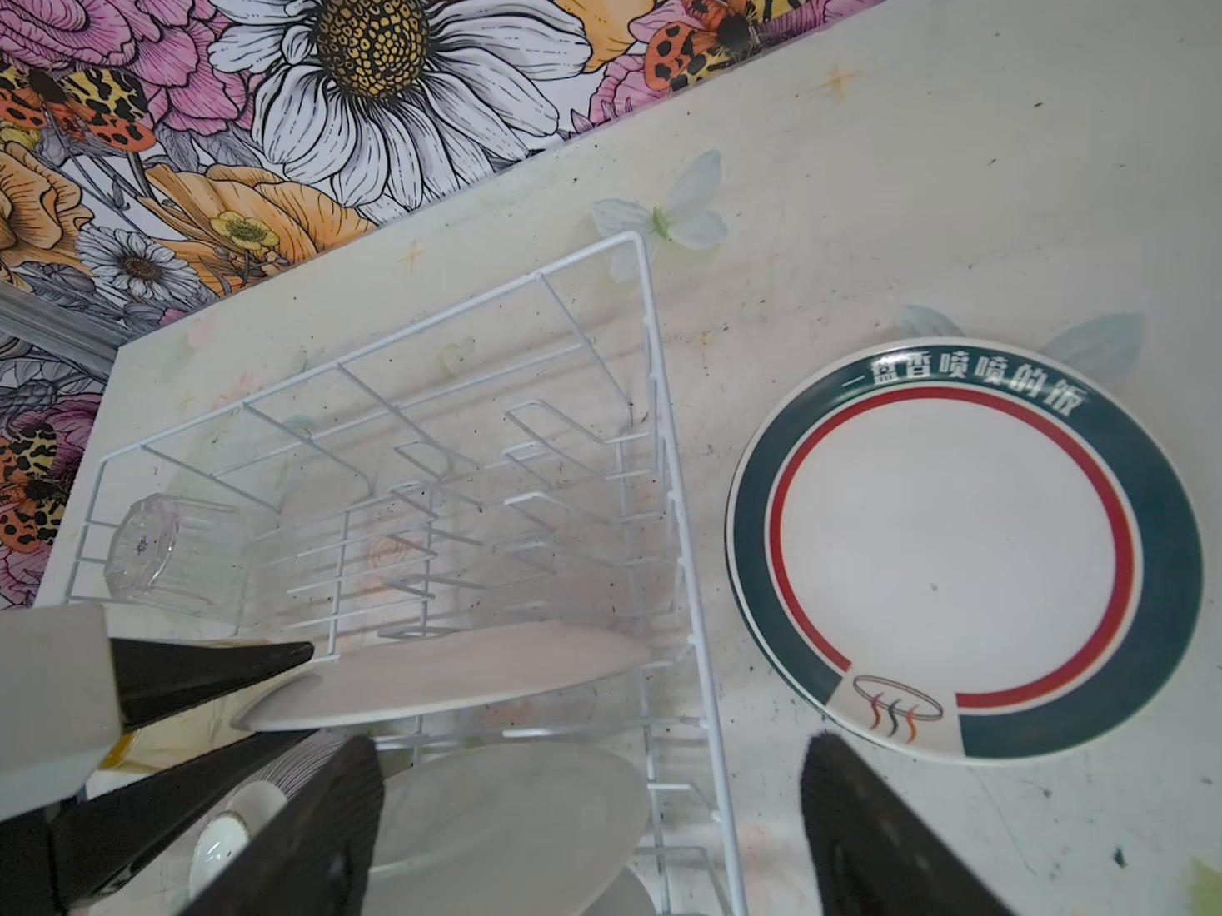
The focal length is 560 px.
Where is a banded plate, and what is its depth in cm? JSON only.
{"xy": [957, 556], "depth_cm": 25.5}
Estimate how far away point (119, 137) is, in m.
0.51
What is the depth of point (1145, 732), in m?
0.22
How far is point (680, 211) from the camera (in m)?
0.41
